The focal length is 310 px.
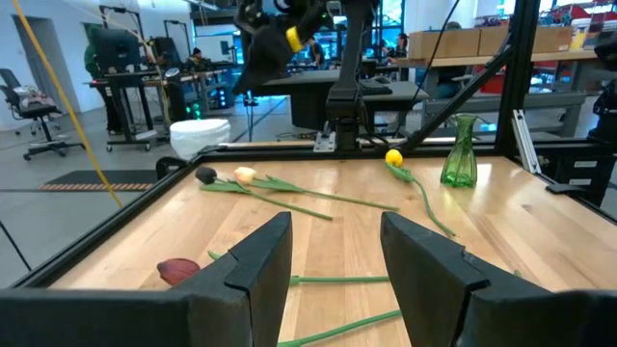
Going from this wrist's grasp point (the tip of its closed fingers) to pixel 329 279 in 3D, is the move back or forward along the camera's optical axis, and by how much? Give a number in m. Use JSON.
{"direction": "forward", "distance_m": 0.251}

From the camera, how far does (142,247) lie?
0.442m

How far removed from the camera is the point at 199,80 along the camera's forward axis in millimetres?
4901

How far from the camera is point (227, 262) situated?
0.070 metres

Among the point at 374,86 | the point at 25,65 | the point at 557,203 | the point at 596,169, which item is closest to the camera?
the point at 557,203

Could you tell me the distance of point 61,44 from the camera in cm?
523.9

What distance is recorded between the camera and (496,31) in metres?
2.259

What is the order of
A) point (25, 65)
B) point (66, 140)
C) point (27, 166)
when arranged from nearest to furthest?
point (27, 166) → point (66, 140) → point (25, 65)

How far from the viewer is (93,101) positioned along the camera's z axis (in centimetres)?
572.4

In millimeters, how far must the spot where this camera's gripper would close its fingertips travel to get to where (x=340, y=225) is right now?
371

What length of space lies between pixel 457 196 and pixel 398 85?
1197mm

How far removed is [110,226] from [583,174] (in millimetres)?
980

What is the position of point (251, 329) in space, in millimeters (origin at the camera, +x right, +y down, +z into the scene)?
(-12, 29, 60)

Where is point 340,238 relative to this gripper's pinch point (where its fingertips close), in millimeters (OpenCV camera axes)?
(32, 68, 331)

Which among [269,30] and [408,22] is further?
[408,22]

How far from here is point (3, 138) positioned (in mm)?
5129

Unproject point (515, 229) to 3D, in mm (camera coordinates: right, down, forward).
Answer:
(288, 75, 438)

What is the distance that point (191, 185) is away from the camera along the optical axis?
0.651 metres

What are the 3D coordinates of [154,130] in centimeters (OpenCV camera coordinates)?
(-249.2, -74.0, 495.4)

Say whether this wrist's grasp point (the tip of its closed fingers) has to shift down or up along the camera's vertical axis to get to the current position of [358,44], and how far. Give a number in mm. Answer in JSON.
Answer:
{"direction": "up", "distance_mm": 323}

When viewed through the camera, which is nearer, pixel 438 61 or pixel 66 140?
pixel 438 61

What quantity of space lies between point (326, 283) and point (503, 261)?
217 mm

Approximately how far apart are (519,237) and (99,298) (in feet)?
1.626

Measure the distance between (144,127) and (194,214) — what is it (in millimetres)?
5278

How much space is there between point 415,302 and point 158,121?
231.74 inches

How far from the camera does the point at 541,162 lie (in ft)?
2.402

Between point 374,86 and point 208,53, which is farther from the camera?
point 208,53
